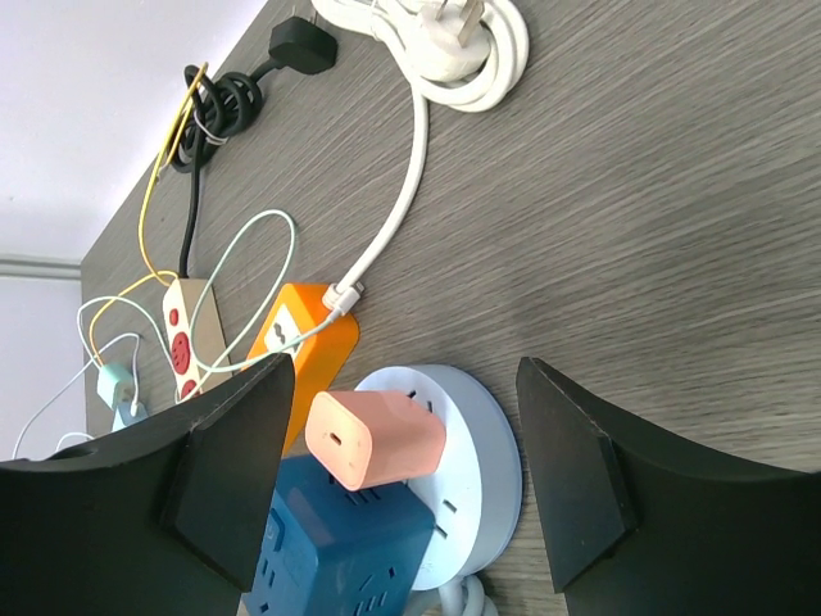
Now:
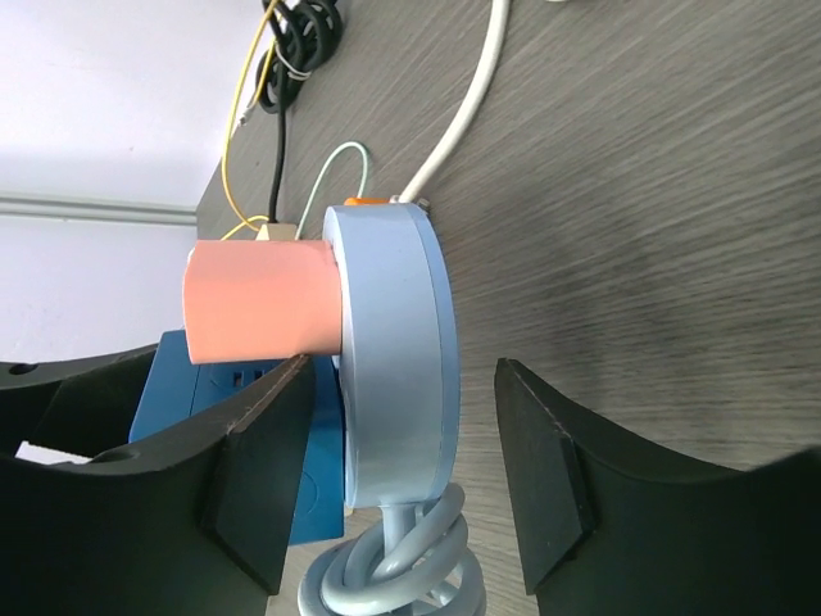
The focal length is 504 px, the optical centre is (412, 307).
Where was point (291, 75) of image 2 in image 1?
[209, 140]
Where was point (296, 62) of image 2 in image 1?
[215, 129]
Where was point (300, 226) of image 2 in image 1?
[211, 280]
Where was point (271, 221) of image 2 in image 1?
[181, 276]
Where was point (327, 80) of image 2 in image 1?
[245, 147]
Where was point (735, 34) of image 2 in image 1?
[589, 149]
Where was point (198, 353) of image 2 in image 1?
moved
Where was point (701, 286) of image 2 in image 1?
[578, 330]
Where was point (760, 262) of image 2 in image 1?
[616, 310]
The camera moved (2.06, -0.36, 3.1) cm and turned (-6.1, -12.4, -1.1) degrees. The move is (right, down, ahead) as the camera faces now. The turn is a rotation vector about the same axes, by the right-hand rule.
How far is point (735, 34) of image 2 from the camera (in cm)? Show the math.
Same point in image 1: (589, 149)
Lens distortion: small
With the camera's turn undone = (589, 149) rotated by (6.1, 12.4, 1.1) degrees = (740, 71)
Parallax in y = 71 − 34 = 37 px
Pixels from centre = 71 − 307 = -236 px
Depth = (focal length × move down − pixels from centre × move ahead) / parallax = (504 × (-0.36) − (-236) × 3.1) / 37 = (-181.44 − (-731.6)) / 37 = 550.16 / 37 = 14.9 cm
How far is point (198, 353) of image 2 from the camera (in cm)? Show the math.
Same point in image 1: it moved, so can't triangulate
Depth ≈ 13.5 cm
